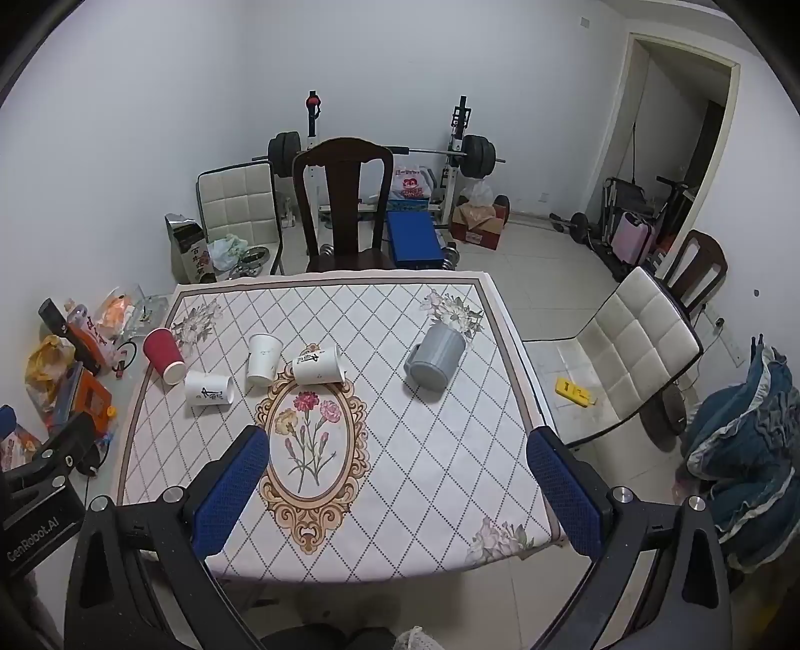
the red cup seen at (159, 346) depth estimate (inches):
20.4
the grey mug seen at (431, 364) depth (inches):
21.3
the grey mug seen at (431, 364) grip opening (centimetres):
9.0
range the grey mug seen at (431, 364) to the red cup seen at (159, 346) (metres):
0.572
